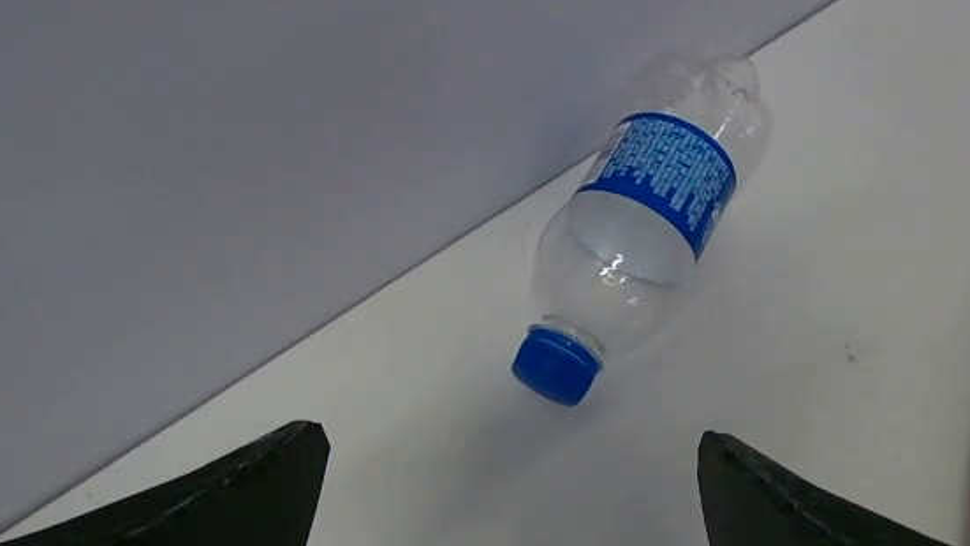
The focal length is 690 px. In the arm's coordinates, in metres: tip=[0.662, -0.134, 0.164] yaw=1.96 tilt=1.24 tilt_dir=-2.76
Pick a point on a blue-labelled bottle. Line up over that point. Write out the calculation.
Blue-labelled bottle: at (618, 252)
Spot straight below the gripper: (513, 530)
Error right in the image ≈ 0.038 m
Error up in the image ≈ 0.096 m
Image right, in the arm's axes = (cos(yaw), sin(yaw)) = (cos(1.96), sin(1.96)) = (-0.379, 0.925)
Image up, in the arm's axes = (-sin(yaw), cos(yaw)) = (-0.925, -0.379)
Move = error right * image right + error up * image up = 0.038 * (-0.379, 0.925) + 0.096 * (-0.925, -0.379) = (-0.103, -0.001) m
Target = tip + move = (0.662, -0.134) + (-0.103, -0.001) = (0.559, -0.135) m
Distance to move = sqrt((-0.103)^2 + (-0.001)^2) = 0.103 m
Already lined up (within 0.02 m)? 0.103 >= 0.02, so no
